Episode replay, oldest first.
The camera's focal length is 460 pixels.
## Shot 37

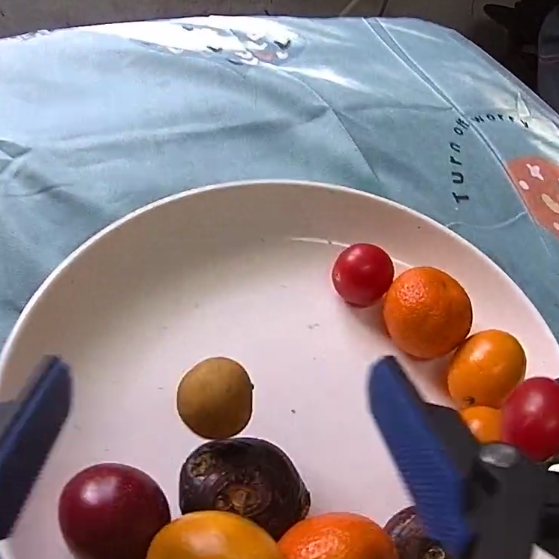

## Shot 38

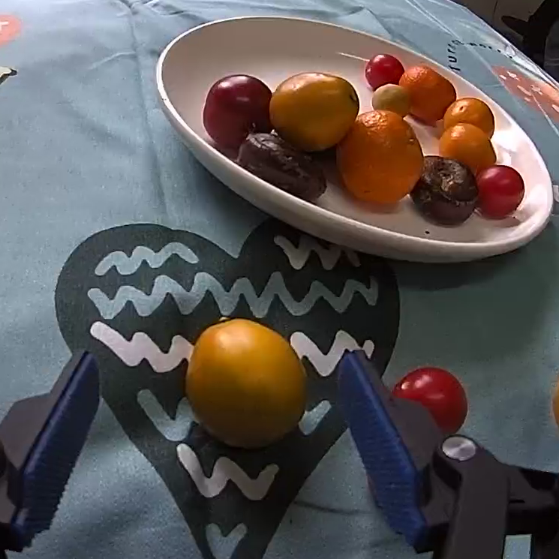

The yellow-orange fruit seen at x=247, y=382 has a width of 37 mm.
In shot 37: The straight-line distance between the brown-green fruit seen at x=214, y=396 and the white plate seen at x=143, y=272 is 87 mm.
